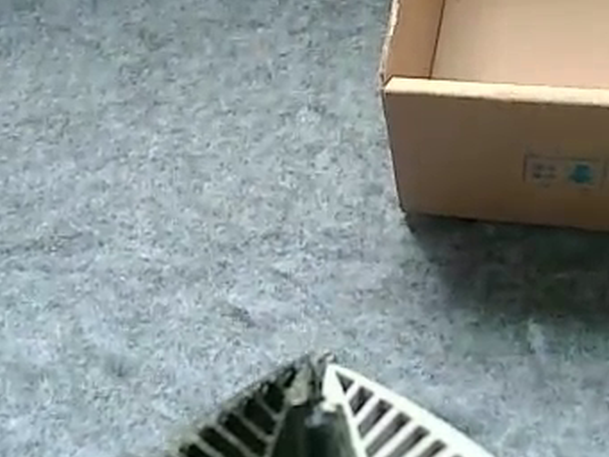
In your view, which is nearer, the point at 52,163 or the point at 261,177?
the point at 261,177

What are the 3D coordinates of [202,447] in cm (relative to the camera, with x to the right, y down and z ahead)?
(-1.3, 2.9, 10.6)

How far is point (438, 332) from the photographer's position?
0.669ft

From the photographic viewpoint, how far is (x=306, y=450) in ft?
0.40

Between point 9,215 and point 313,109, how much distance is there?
0.10 metres

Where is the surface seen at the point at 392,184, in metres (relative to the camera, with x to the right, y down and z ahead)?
(0.025, -0.013, 0.232)

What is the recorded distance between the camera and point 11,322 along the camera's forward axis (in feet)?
0.77

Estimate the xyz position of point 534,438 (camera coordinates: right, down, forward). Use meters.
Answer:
(0.054, 0.049, 0.184)

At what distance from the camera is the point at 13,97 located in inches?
11.14

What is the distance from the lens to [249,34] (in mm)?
276

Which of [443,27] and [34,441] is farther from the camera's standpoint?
[443,27]

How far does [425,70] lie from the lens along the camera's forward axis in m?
0.24

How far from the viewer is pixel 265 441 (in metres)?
0.11

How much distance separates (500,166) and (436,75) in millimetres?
62

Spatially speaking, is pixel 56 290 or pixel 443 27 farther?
pixel 443 27

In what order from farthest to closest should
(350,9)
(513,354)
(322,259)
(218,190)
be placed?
1. (350,9)
2. (218,190)
3. (322,259)
4. (513,354)

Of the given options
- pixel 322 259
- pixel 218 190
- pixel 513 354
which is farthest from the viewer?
pixel 218 190

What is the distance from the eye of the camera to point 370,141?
0.24m

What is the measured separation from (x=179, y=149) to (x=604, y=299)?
0.442 ft

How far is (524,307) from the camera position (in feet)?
0.66

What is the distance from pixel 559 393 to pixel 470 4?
13.3cm

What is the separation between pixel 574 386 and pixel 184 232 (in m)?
0.12

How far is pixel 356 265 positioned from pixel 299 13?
102mm
